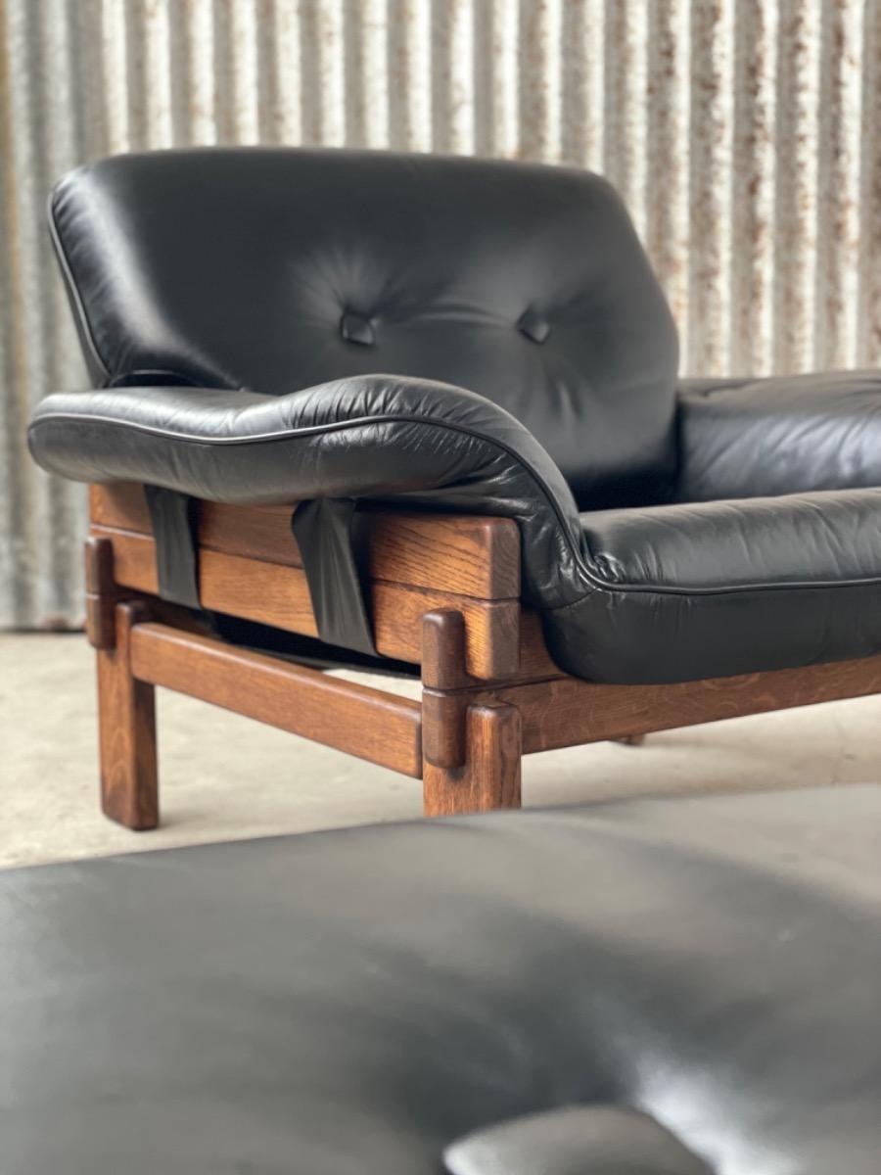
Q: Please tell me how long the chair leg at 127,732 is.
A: I make the chair leg at 127,732 about 0.27 m.
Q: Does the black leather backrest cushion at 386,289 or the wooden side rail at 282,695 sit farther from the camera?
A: It would be the black leather backrest cushion.
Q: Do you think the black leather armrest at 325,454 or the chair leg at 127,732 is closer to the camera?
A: Closer: the black leather armrest
